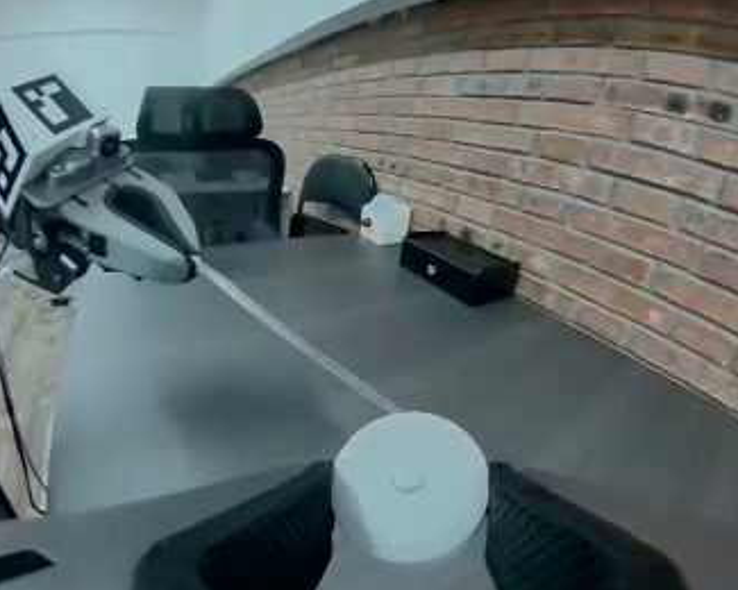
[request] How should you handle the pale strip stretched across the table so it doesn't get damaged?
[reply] Keep a gentle, steady hold on its end and move slowly so it doesn't twist, snap back or get yanked.
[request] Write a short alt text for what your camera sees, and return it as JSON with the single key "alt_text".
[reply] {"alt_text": "Two robot grippers work above a grey table beside a brick wall, one holding a round white object and the other the end of a pale strip."}
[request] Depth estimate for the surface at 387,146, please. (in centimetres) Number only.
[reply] 103
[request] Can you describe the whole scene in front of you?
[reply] I'm looking along a grey table next to a brick wall, with two dark chairs at the far end and a black box and a small white box with a red spot near the wall. My jaws hold a round white object, and a pale strip runs from it to another gripper on the left that carries black-and-white square markers.
